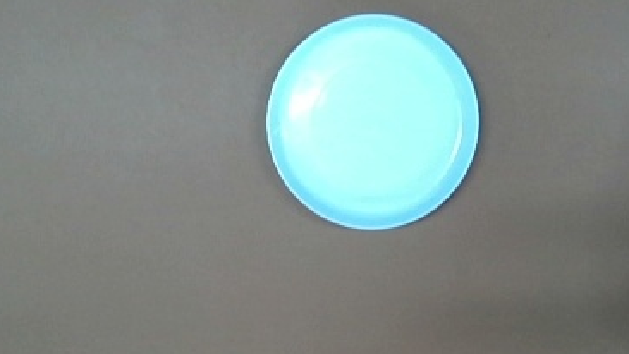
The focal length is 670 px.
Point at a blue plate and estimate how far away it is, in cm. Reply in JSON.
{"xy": [372, 110], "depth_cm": 59.1}
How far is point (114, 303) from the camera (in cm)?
63.9
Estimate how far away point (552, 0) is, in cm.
57.7
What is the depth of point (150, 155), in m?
0.616
